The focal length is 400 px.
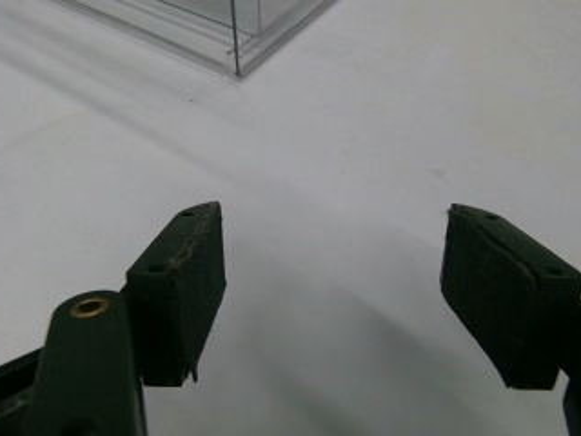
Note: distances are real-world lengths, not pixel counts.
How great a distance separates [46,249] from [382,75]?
0.546ft

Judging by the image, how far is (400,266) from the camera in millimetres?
137

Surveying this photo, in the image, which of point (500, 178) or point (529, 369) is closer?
point (529, 369)

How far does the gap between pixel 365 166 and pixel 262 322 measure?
78 millimetres

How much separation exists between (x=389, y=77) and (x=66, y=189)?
6.12 inches

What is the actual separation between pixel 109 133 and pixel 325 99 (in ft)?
0.319

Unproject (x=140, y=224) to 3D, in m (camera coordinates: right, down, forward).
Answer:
(-0.054, 0.002, 0.143)

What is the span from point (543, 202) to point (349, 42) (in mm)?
128

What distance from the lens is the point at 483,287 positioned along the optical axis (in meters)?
0.084

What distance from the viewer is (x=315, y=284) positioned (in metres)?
0.132

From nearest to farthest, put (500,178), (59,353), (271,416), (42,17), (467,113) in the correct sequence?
(59,353) → (271,416) → (500,178) → (467,113) → (42,17)

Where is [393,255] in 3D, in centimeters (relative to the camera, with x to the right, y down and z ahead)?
(3.7, 1.3, 13.9)

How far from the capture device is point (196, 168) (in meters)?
0.159

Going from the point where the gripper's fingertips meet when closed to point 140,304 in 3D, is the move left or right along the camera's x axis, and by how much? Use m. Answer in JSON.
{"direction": "left", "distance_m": 0.038}

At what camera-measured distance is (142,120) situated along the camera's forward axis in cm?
17.3

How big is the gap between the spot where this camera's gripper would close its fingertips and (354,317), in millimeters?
28

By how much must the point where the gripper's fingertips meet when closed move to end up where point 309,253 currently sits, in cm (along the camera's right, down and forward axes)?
(-0.5, 0.4, 2.6)

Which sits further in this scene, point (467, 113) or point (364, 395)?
point (467, 113)

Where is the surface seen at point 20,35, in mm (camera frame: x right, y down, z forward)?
(-139, -95, 206)

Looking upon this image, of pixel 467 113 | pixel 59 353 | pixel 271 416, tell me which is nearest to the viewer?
pixel 59 353

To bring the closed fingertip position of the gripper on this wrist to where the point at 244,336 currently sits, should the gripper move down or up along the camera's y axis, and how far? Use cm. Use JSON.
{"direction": "down", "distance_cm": 2.8}

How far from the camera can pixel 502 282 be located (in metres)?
0.078

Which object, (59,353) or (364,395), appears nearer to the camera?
(59,353)

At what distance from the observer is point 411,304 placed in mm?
129

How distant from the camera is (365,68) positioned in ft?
0.663

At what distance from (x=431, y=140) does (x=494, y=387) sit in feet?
0.338

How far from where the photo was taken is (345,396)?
0.112 m
